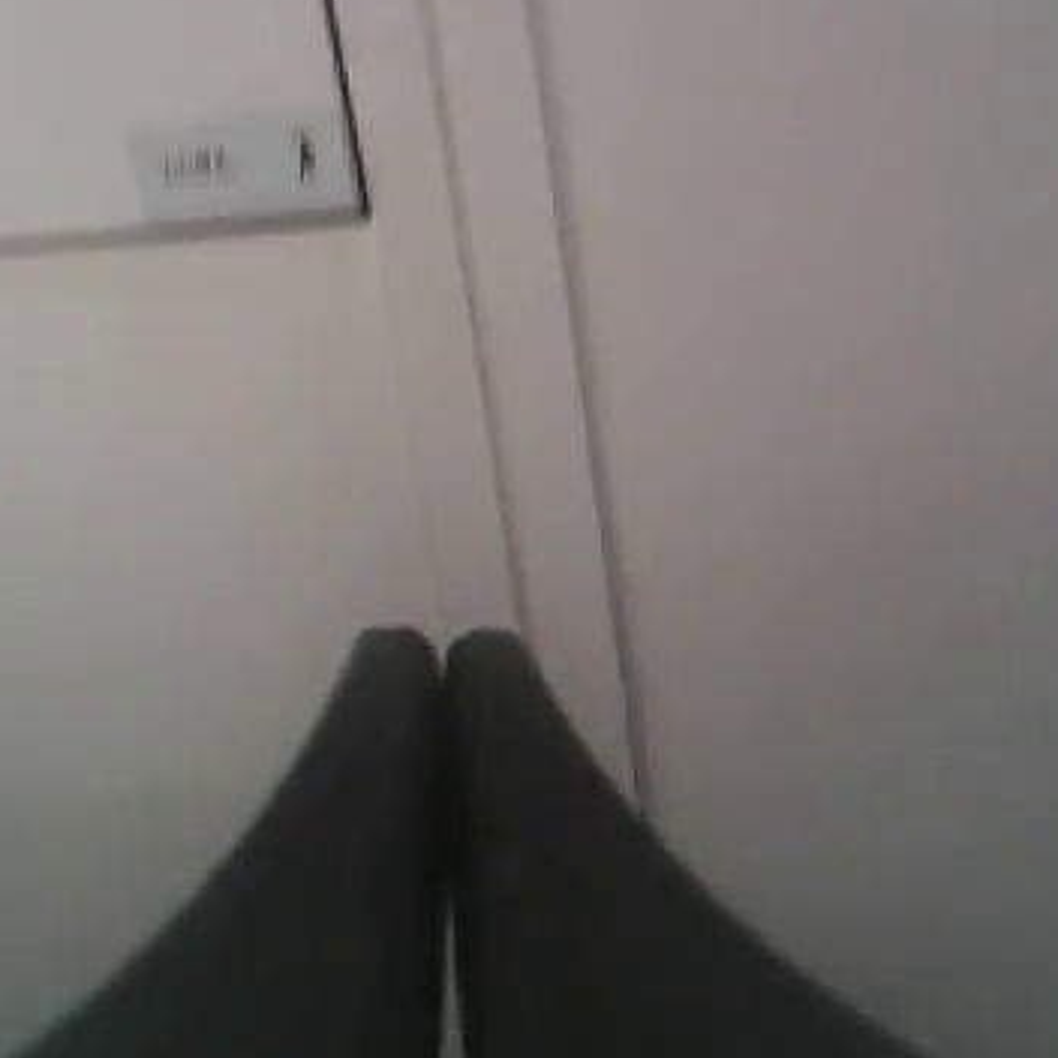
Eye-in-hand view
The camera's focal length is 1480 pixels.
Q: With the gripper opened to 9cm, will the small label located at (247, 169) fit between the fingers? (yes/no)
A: Yes.
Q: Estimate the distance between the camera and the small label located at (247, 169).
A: 84.8cm.
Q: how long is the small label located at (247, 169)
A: 12.9cm.
